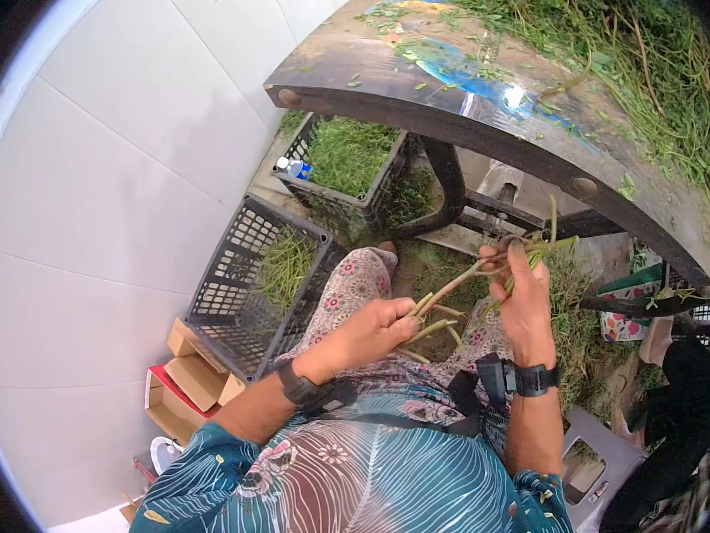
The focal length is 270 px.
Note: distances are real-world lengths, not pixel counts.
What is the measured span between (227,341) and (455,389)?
2.527ft

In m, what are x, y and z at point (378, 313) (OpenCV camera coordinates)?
(0.024, 0.048, 0.280)

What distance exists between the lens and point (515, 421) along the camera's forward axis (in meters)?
0.242

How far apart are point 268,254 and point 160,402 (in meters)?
0.851

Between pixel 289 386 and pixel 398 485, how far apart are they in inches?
6.06

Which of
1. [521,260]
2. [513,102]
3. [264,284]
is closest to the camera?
[513,102]

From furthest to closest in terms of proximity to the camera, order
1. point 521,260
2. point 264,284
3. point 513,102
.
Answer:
point 264,284, point 521,260, point 513,102

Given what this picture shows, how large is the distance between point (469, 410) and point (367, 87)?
410mm

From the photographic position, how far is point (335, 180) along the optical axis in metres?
0.772

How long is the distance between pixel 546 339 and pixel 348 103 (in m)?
0.326

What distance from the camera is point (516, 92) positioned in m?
0.198

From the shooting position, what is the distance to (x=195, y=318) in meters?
0.815

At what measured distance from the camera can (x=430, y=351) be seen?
881 mm

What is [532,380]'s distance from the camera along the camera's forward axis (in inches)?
9.17

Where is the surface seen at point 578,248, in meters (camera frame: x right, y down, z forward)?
(0.899, -0.083, 0.828)

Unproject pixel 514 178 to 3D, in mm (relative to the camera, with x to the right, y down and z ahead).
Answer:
(333, -188, 481)

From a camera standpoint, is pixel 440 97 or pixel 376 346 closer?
pixel 440 97

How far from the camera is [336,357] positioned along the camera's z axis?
268mm

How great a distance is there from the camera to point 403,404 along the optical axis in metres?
0.297

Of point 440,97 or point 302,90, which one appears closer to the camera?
point 440,97

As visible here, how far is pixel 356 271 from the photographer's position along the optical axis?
47.7cm

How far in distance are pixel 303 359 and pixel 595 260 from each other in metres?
1.163
